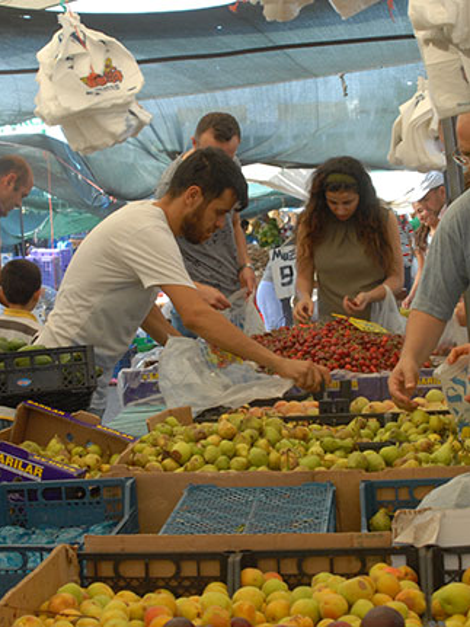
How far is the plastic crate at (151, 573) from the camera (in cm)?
189.1
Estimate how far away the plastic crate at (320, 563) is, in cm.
185.8
